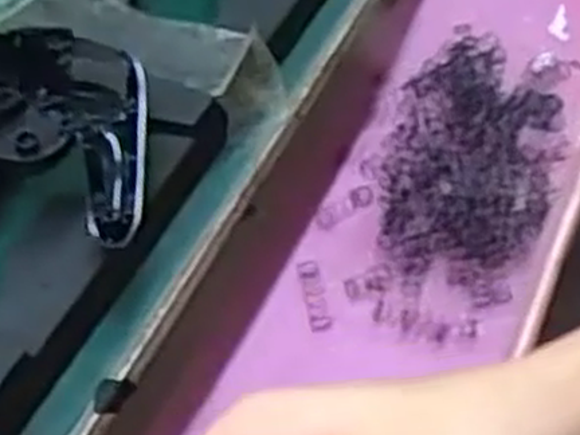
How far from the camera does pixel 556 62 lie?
0.709m

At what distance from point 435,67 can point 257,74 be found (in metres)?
0.185

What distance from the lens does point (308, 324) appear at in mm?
568

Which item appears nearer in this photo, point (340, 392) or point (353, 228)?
point (340, 392)

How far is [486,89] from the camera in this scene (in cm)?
65.0

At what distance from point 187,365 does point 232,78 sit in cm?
19.6

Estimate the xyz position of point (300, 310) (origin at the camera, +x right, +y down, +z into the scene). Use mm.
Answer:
(5, 51, 571)

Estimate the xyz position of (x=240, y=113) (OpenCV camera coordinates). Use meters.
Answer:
(-0.024, -0.051, 0.522)

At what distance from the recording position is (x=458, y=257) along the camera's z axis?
0.590 m

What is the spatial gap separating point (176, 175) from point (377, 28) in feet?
0.967

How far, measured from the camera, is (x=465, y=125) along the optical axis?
638 millimetres

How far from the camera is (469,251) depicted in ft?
1.935

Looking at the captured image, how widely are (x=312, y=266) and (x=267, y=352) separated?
0.062m

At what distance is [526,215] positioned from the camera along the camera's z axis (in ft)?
1.954

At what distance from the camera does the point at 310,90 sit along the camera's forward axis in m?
0.560

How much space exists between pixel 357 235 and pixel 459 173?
0.068 m

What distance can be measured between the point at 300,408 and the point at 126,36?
0.286 metres

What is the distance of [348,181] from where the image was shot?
61.2 cm

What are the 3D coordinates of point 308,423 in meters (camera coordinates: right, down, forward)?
(0.005, 0.058, 0.293)
